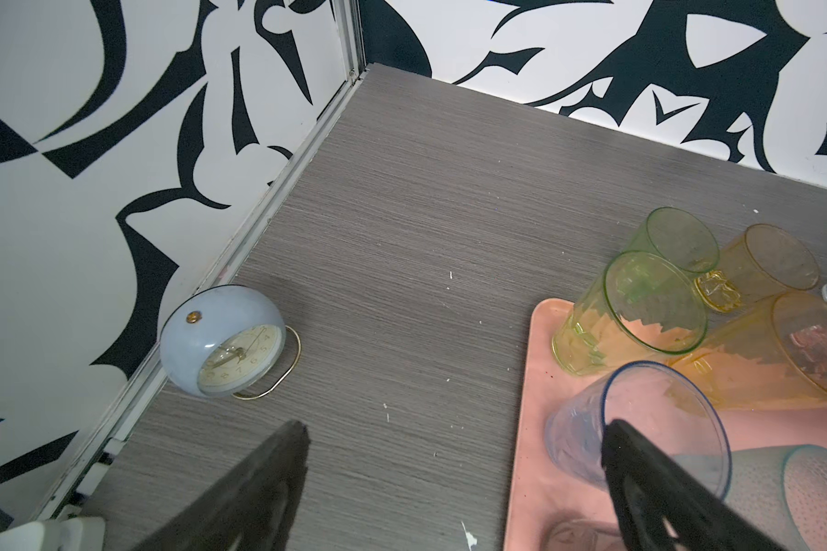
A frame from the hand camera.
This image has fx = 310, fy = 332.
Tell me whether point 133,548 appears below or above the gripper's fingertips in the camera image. Below.
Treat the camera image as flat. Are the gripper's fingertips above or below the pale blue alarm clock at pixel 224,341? Below.
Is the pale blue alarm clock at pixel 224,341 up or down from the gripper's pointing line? Down.
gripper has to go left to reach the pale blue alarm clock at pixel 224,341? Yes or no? Yes.
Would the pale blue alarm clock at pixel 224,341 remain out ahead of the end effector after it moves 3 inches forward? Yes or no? Yes.
